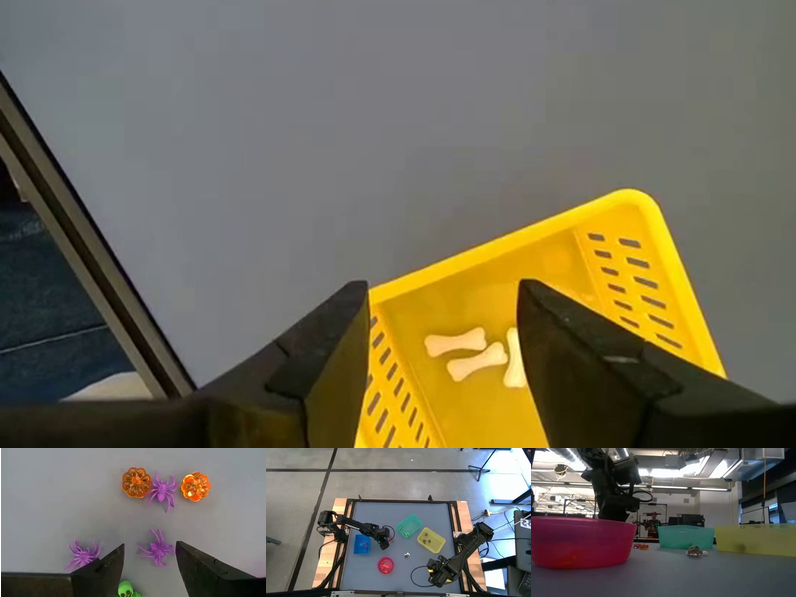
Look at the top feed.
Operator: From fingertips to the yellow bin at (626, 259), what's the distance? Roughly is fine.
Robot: about 8 centimeters
